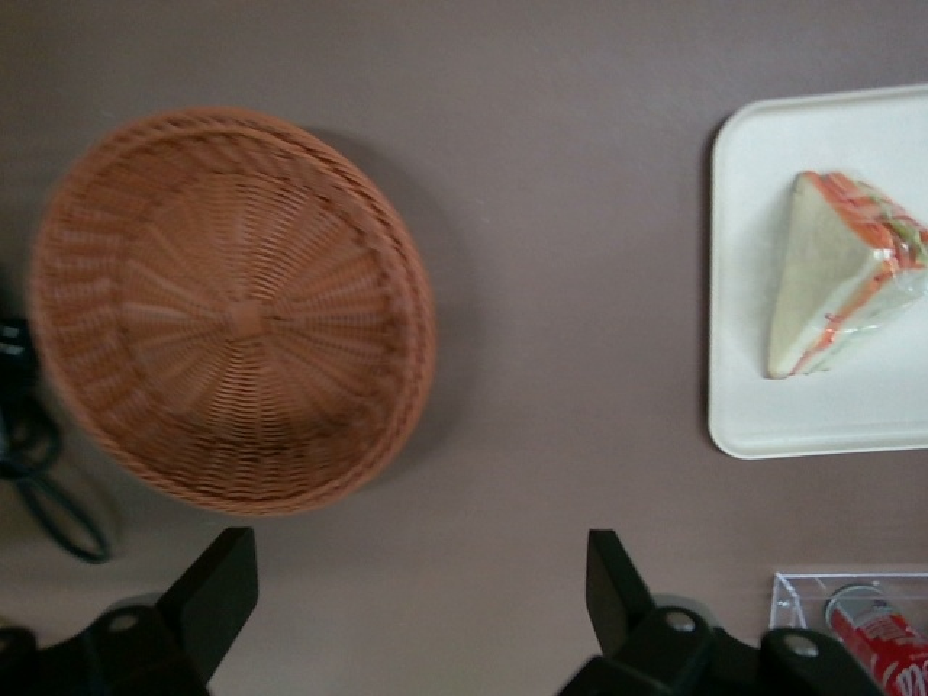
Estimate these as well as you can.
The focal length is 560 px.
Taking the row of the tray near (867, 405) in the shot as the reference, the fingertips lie below it.
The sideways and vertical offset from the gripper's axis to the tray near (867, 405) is 32.7 cm to the right and 3.2 cm down.
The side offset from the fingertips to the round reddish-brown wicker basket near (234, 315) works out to 16.9 cm to the left.
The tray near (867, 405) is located 42.6 cm from the end effector's fingertips.
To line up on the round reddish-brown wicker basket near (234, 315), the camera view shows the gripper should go up.
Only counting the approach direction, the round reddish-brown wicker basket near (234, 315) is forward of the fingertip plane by 28.6 cm.
